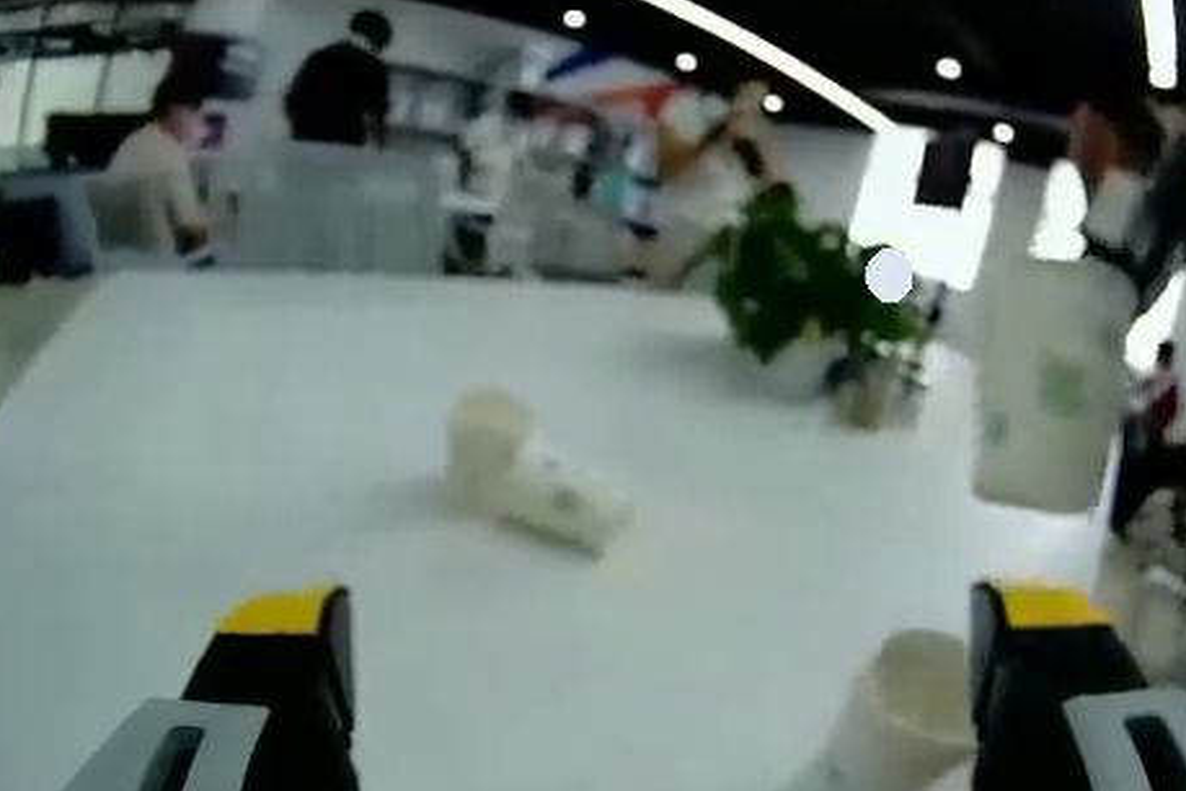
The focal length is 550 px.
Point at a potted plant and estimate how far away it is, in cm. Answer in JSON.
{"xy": [802, 308], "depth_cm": 78.3}
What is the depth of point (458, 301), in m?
0.965
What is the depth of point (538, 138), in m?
4.808
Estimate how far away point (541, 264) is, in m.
2.855
